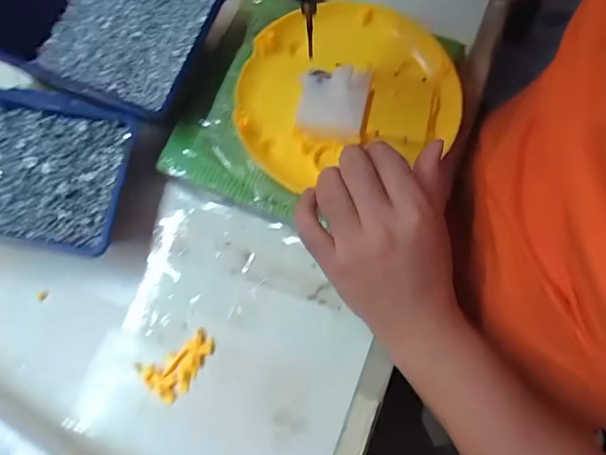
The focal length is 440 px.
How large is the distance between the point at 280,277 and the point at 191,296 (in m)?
0.074

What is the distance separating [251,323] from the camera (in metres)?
0.349

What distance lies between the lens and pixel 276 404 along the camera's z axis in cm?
33.1

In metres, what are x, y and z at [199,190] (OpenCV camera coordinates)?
(-0.089, -0.032, 0.377)

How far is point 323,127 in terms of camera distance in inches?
13.92

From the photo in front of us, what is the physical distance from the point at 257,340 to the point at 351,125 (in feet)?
0.614

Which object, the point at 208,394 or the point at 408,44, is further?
the point at 408,44

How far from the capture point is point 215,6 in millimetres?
388

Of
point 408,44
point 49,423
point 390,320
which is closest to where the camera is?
point 390,320

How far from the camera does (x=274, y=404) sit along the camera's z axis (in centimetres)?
33.1

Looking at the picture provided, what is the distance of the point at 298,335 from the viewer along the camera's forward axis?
0.347 meters

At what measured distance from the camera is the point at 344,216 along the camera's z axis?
0.279 m

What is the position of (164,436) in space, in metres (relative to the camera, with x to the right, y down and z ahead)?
(-0.102, 0.154, 0.317)

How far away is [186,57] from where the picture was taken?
373 millimetres

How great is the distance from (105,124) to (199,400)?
23.1 centimetres

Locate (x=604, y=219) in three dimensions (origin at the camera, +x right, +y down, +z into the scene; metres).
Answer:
(0.171, -0.005, 0.250)

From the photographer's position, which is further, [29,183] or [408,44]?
[408,44]

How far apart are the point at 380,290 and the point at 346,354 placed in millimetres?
83

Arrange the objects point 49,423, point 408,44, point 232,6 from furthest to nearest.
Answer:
1. point 232,6
2. point 408,44
3. point 49,423

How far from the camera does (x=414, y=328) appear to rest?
0.289 meters

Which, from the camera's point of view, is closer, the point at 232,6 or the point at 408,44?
the point at 408,44

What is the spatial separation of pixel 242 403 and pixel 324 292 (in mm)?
106

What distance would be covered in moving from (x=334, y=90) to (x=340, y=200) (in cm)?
11.9
